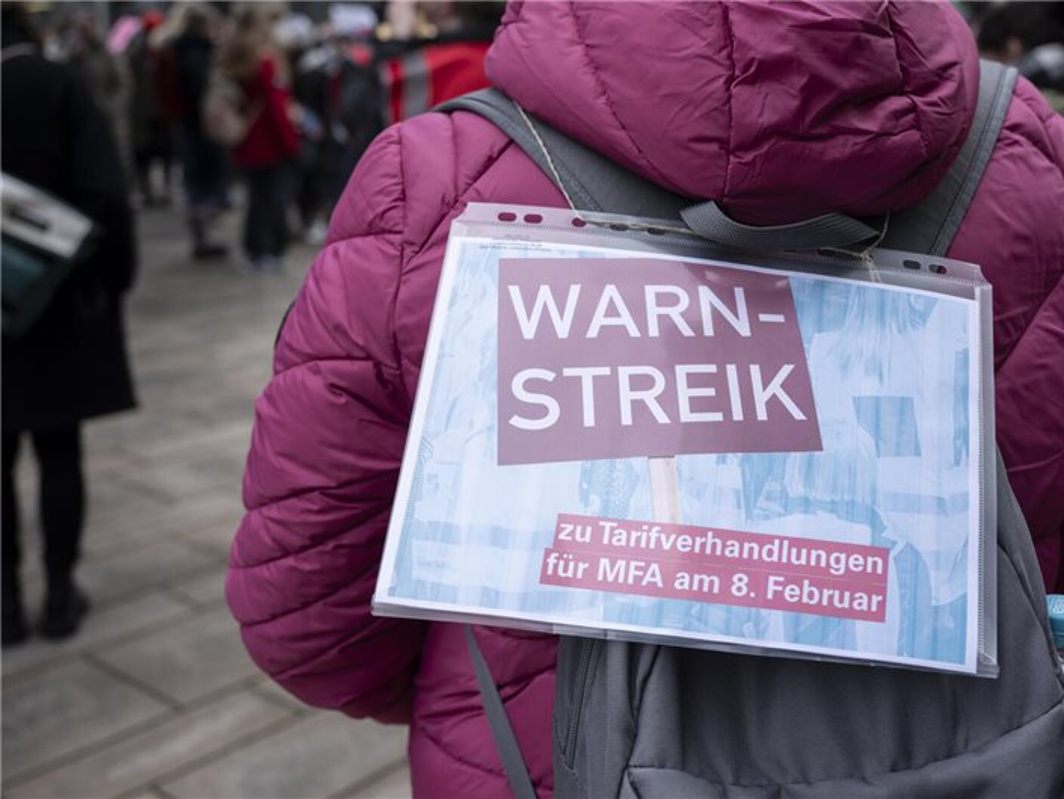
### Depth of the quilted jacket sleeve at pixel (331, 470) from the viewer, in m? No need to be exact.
1.14

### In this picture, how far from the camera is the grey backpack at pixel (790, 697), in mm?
1038

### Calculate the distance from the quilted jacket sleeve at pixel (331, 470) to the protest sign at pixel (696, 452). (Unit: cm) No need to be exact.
23

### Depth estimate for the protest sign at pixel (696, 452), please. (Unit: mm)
1046

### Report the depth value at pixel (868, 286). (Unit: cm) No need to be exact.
109

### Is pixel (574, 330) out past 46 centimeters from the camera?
Yes.

